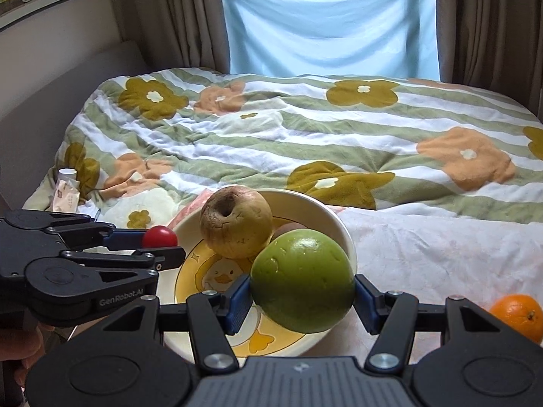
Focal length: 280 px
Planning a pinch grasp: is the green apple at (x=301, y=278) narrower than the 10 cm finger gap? yes
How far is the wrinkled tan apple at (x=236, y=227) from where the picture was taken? 24.6 cm
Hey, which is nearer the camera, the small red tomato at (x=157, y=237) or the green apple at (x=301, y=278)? the green apple
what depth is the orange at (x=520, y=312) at 16.0 cm
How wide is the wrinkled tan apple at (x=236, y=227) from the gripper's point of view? 6.9 cm
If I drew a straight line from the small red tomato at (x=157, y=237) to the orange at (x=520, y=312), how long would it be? 30.1 cm
